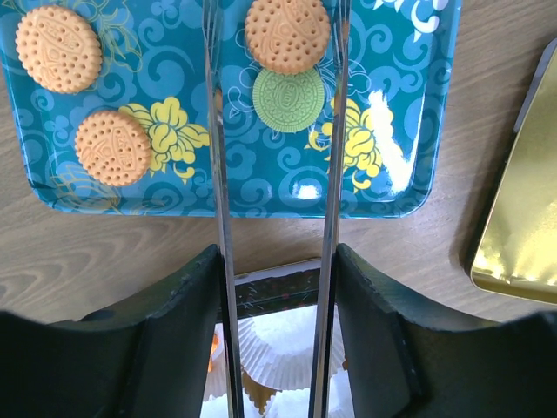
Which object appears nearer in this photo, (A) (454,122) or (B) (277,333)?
(A) (454,122)

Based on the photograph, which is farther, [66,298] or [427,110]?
[66,298]

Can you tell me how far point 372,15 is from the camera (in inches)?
7.91

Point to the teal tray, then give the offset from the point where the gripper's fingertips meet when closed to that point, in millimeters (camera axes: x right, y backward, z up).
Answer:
[261,187], offset (-12, -85, 34)

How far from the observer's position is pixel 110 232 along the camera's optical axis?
0.250m

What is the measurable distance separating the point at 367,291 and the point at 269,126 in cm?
14.6

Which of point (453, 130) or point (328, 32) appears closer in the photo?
point (328, 32)

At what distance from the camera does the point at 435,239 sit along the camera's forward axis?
0.250 metres

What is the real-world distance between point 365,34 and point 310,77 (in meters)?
0.043

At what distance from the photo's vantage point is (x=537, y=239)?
0.247 meters

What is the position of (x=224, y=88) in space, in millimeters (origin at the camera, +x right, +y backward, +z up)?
(-36, -214, 78)

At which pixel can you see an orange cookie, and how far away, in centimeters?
(287,35), 18.9 centimeters

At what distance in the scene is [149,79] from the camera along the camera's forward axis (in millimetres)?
212

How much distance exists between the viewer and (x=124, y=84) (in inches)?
8.40

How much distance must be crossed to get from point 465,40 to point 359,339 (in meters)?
0.202

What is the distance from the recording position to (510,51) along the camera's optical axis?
0.691 ft

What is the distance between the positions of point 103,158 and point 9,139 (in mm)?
73

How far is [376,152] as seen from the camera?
0.743 feet

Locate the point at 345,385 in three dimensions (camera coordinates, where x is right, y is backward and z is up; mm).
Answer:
(51, -269, -138)

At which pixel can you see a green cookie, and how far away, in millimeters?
(288, 99), 208 millimeters
